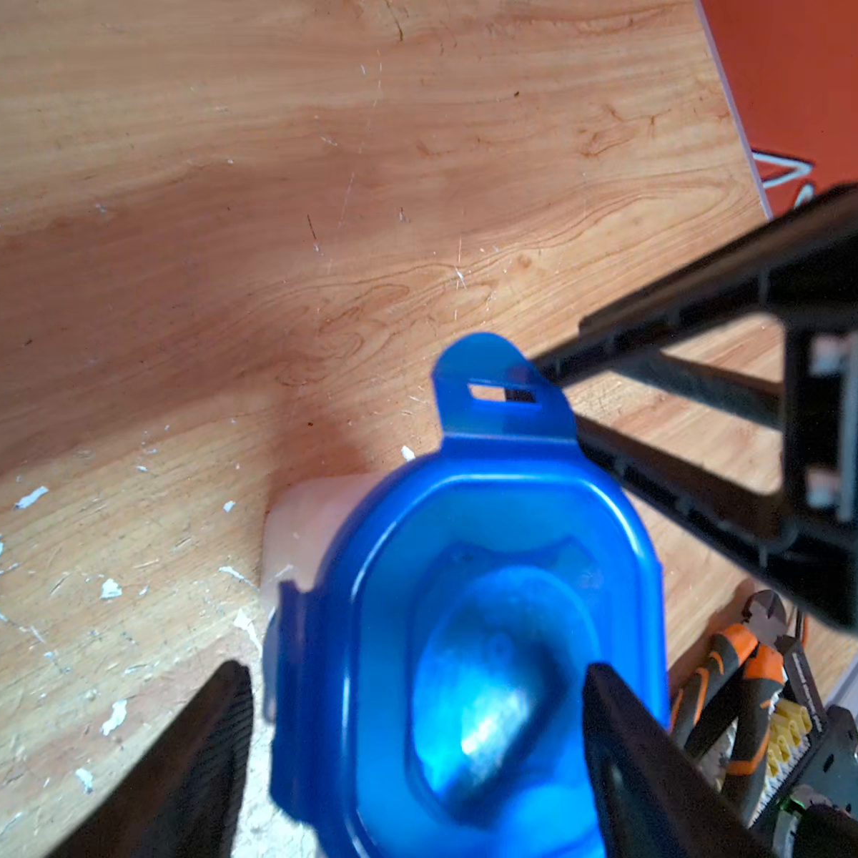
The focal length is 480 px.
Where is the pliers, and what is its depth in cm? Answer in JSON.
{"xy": [742, 645], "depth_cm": 30.7}
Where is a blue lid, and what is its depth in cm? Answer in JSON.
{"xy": [395, 734], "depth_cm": 8.4}
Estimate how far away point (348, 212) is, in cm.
24.2
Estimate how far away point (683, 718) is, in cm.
29.0
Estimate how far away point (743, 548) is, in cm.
10.9
